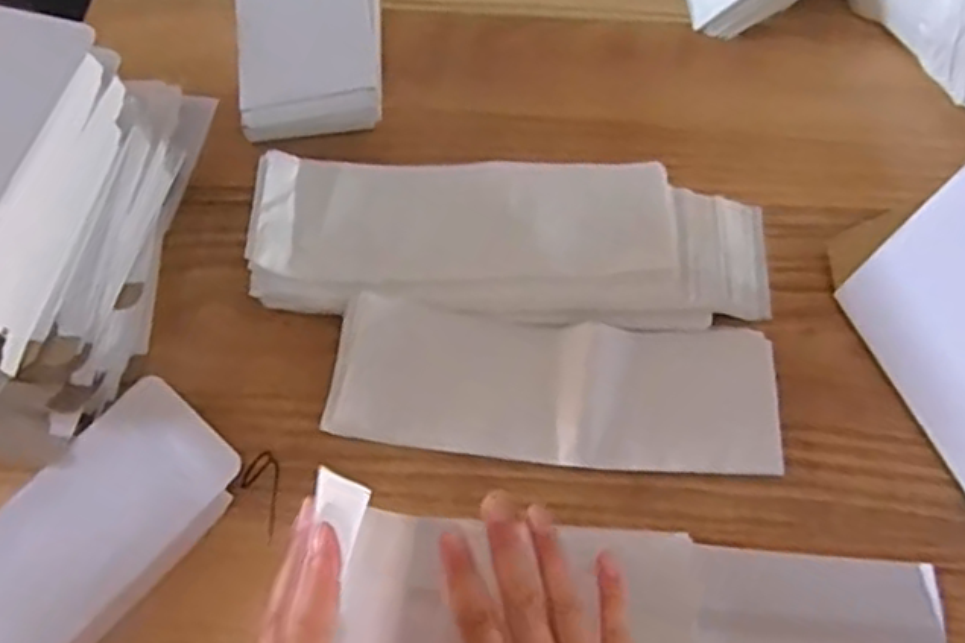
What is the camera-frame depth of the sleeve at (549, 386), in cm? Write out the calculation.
Edge pixels: (334, 368), (780, 409)
True size across the view ≈ 25.5 cm
Apparent size = √((780 - 334)² + (409 - 368)²) = 448 px
Focal length ≈ 900 px
Distance = focal length · true size / apparent size = 900 · 25.5 / 448 = 51.2 cm
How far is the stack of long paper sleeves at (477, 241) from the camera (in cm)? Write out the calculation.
Edge pixels: (245, 241), (767, 254)
True size across the view ≈ 31.7 cm
Apparent size = √((767 - 245)² + (254 - 241)²) = 522 px
Distance = focal length · true size / apparent size = 900 · 31.7 / 522 = 54.7 cm
